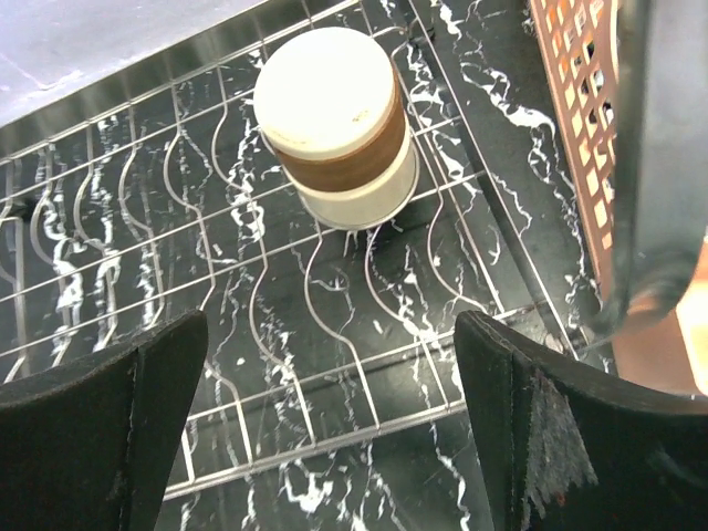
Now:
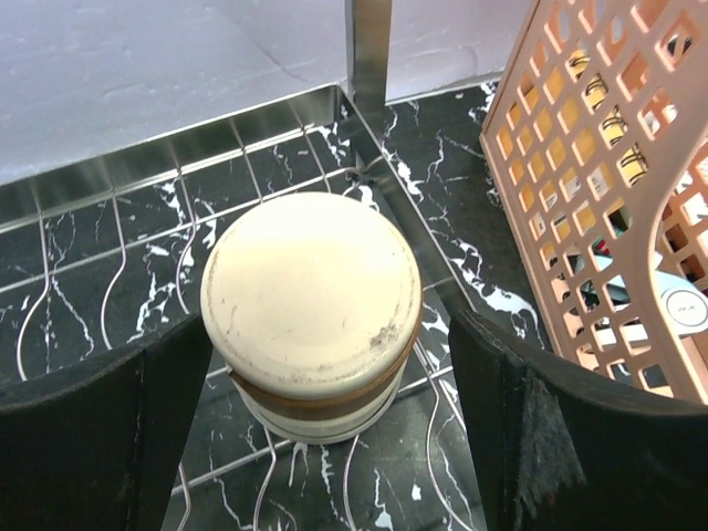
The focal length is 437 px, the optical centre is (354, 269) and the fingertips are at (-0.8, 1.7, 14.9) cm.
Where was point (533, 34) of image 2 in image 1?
out of view
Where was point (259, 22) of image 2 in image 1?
out of view
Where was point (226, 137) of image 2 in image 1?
[297, 9]
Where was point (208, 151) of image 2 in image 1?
[283, 22]
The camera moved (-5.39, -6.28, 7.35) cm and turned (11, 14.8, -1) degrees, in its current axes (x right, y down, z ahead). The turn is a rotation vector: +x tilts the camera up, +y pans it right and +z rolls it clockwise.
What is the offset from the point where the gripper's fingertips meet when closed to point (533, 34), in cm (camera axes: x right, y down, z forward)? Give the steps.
In image 1: out of view, so can't triangulate
Estimated depth ≈ 23.5 cm
Right of the camera ≈ 9.8 cm
Down from the camera ≈ -12.8 cm
Offset = (right, down, depth) - fingertips = (9.8, -12.8, 23.5) - (-0.8, 1.7, 14.9) = (10.6, -14.5, 8.6) cm
Is that point where the fingertips would close? no
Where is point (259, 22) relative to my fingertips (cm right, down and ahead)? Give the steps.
In image 1: out of view, so can't triangulate
Estimated depth ≈ 27.3 cm
Right of the camera ≈ -6.0 cm
Down from the camera ≈ -15.6 cm
Offset = (right, down, depth) - fingertips = (-6.0, -15.6, 27.3) - (-0.8, 1.7, 14.9) = (-5.2, -17.3, 12.4) cm
Is that point where the fingertips would close? no
